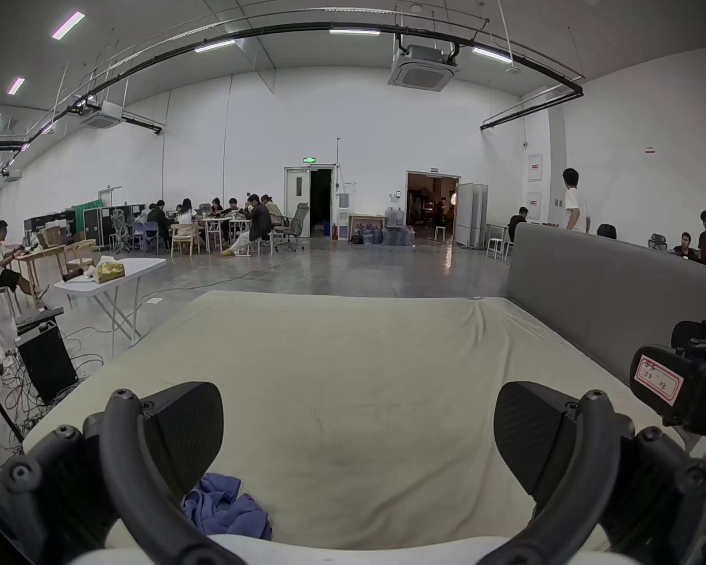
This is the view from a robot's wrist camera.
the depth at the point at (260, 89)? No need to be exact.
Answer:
5.8 meters
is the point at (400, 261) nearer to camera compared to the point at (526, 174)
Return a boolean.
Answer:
true
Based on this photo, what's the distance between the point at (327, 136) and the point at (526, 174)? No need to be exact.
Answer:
6.7 meters
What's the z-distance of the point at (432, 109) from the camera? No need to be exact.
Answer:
6.2 meters
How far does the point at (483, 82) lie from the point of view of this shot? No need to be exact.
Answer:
5.6 meters
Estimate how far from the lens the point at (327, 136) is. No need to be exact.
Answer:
6.4 meters
